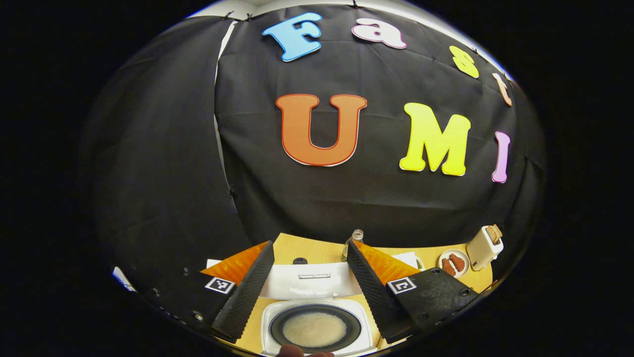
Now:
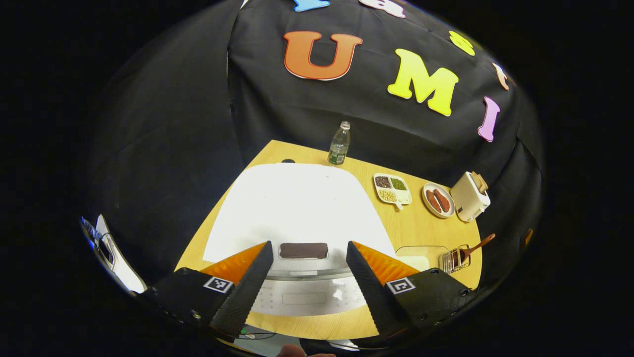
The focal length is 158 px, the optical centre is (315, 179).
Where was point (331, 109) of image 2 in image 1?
[340, 199]
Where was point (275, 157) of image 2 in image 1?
[286, 254]
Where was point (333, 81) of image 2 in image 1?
[339, 166]
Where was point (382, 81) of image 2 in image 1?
[393, 155]
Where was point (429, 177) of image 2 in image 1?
[444, 242]
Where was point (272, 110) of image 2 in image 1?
[277, 201]
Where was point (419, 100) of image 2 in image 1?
[433, 168]
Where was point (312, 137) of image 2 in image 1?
[323, 229]
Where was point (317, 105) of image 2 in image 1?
[324, 196]
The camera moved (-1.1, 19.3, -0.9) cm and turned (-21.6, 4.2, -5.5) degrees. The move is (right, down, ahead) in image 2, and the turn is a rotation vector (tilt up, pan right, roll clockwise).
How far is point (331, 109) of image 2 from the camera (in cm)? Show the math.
Match in image 1: (340, 199)
Lens distortion: too large to triangulate
Depth by eye ≈ 59.1 cm
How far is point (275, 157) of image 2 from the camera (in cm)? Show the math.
Match in image 1: (286, 254)
Lens distortion: too large to triangulate
Depth by eye ≈ 57.4 cm
